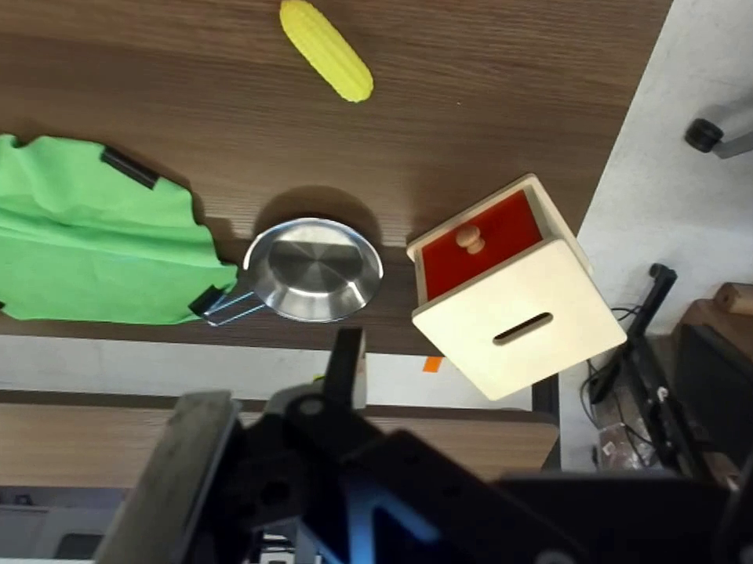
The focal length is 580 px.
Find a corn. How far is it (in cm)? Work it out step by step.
Position in the image: (325, 52)
Opposite edges: (308, 63), (341, 35)
Apparent size = sqrt((341 - 308)**2 + (63 - 35)**2) = 43 px
Physical size ~ 3.2 cm
Distance from the camera = focal length * physical size / apparent size = 580 * 3.2 / 43 = 43.2 cm
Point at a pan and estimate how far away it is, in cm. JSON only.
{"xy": [316, 271], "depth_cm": 60.3}
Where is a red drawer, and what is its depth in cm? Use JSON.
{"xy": [492, 247], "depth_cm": 48.9}
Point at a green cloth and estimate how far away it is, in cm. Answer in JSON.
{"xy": [74, 235], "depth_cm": 55.4}
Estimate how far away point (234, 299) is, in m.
0.628
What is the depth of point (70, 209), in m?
0.543
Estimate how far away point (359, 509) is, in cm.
9.4
